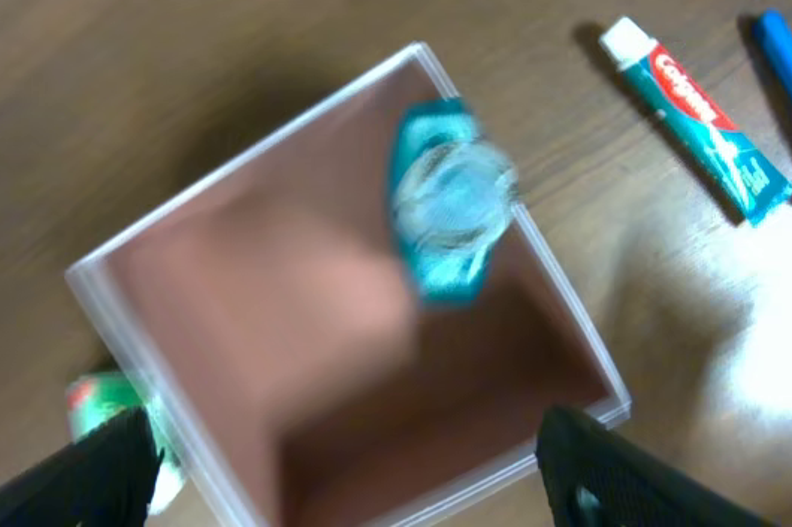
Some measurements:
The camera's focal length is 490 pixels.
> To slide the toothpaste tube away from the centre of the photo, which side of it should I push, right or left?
Left
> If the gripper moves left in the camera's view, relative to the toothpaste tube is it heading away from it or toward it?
Away from it
